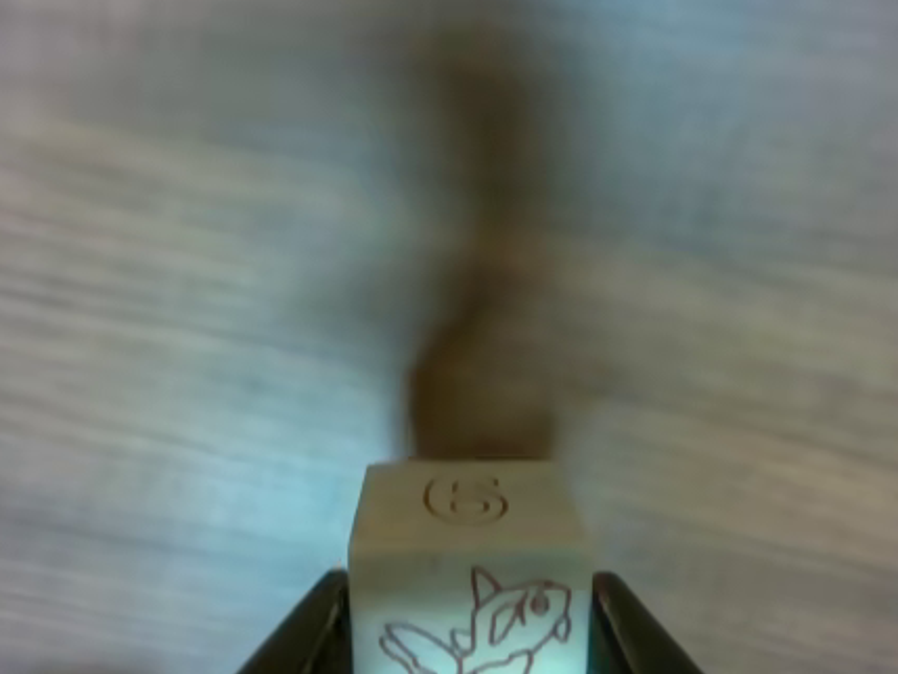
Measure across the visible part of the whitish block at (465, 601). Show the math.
Real size ≈ 2.9 cm
Edge pixels: (350, 601), (589, 601)
Apparent size = 589 - 350 = 239 px
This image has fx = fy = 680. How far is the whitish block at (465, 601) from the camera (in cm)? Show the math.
Distance from the camera = focal length · real size / apparent size = 680 · 2.9 / 239 = 8.3 cm
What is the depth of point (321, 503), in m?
0.13
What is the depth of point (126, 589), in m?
0.14
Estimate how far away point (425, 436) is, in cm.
12.1
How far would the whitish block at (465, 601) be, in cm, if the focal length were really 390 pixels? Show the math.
Distance from the camera = focal length · real size / apparent size = 390 · 2.9 / 239 = 4.7 cm
